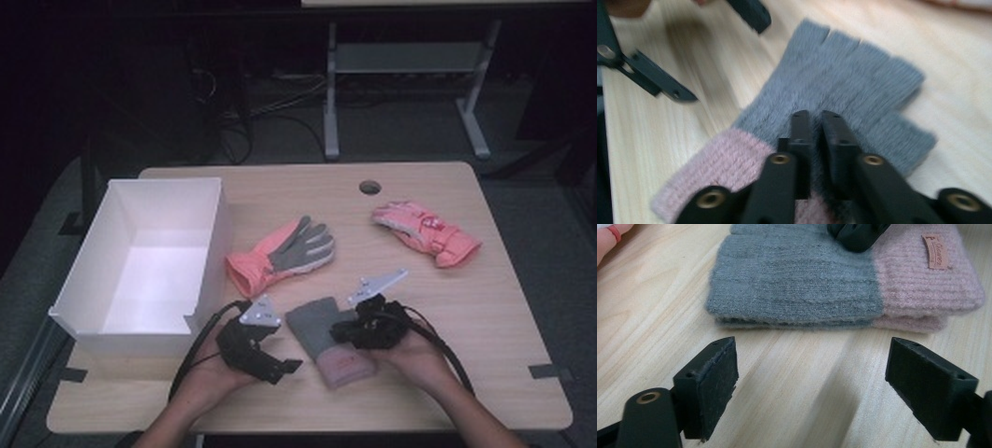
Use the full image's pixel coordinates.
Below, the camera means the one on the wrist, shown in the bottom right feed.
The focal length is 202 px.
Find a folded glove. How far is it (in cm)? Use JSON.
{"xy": [797, 275], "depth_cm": 12.5}
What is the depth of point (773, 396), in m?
0.113
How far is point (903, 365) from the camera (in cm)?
7.6
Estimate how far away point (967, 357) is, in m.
0.136
